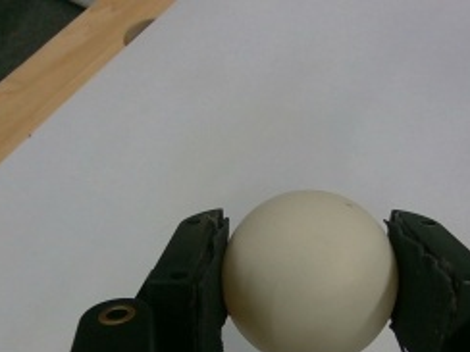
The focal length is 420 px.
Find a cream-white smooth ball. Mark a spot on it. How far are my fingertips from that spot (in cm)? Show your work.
Where the fingertips would meet: at (303, 258), depth ~ 11.4 cm
Cream-white smooth ball: at (309, 264), depth ~ 8.5 cm
Forward = object depth - fingertip depth = 8.5 - 11.4 = -2.9 cm
Right of the fingertips ~ -0.1 cm
Down from the fingertips ~ -0.1 cm
Straight-line distance = sqrt(forward**2 + right**2 + down**2) = sqrt((-2.9)**2 + (-0.1)**2 + (-0.1)**2) = 2.9 cm
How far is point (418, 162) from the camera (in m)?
0.285
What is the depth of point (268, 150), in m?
0.298
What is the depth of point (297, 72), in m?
0.332
